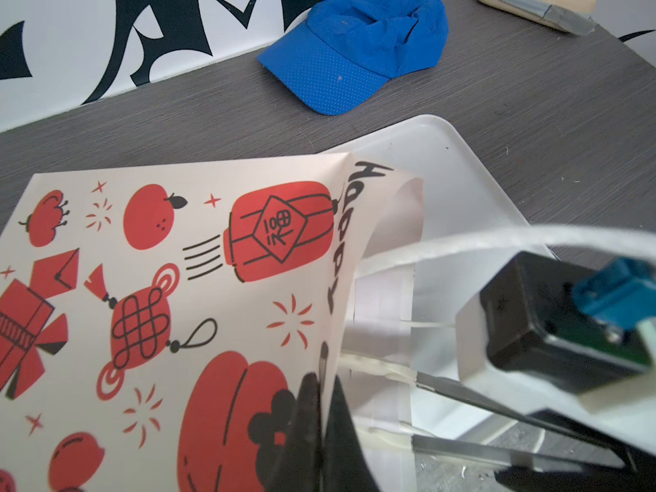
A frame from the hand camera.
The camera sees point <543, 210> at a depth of 34 centimeters.
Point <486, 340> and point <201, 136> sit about 36 centimeters from each other.
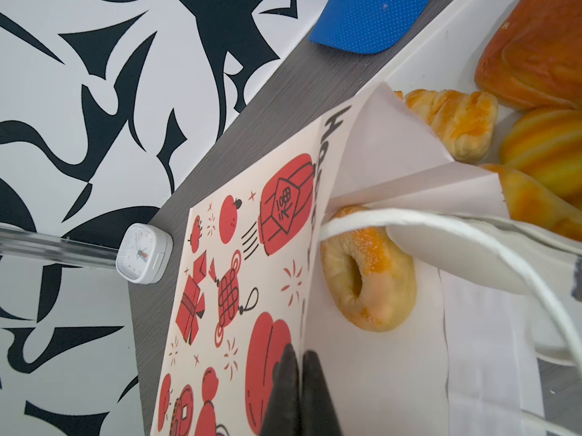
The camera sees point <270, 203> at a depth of 14 centimeters.
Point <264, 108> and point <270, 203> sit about 36 centimeters from each other.
